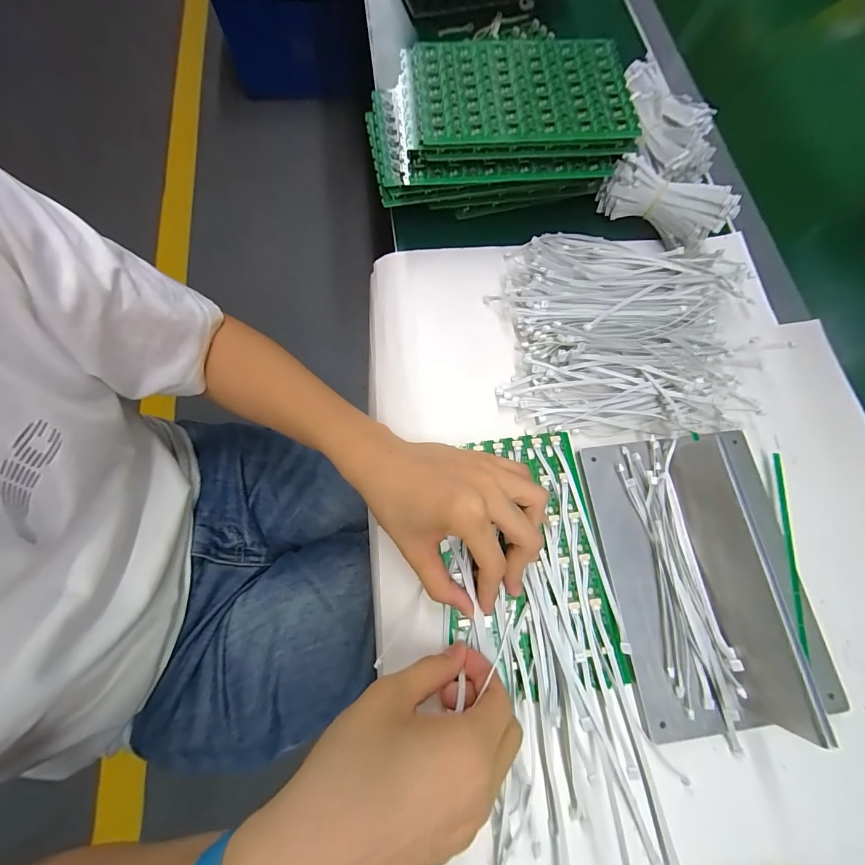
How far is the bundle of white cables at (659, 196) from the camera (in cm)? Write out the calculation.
Edges: (602, 182), (725, 225)
Real span: about 12.3 cm
Span in pixels = sqrt((725 - 602)^2 + (225 - 182)^2) = 130 px
Focal length: about 360 px
Distance = focal length * real span / span in pixels = 360 * 12.3 / 130 = 34.1 cm
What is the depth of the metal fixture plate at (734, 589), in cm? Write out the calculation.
Edges: (584, 449), (836, 745)
Real span: about 26.7 cm
Span in pixels = sqrt((836 - 584)^2 + (745 - 449)^2) = 389 px
Distance = focal length * real span / span in pixels = 360 * 26.7 / 389 = 24.7 cm
